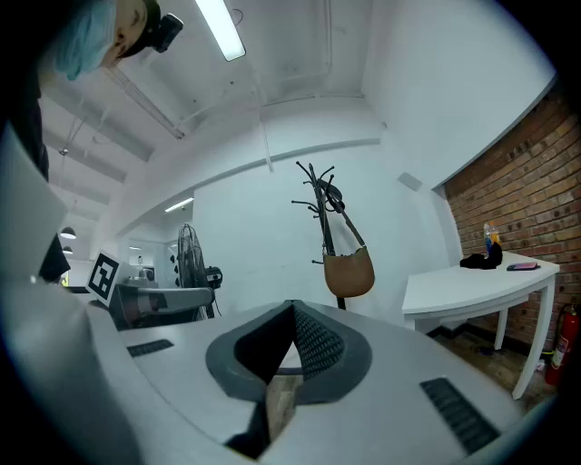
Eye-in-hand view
closer: point (282, 185) or the bag at pixel (350, 272) = The bag at pixel (350, 272).
point-to-point distance point (378, 266)–the bag at pixel (350, 272) = 0.55 m.
point (192, 167) camera range = 1.52 m.
distance camera to point (212, 248) = 1.30 m.
distance camera to point (350, 298) = 1.02 m.
nearest pick (point (378, 266), point (349, 127)) = Point (378, 266).
point (284, 111) range from camera = 1.43 m.
spatial distance point (349, 127) to point (284, 111) = 0.85 m.
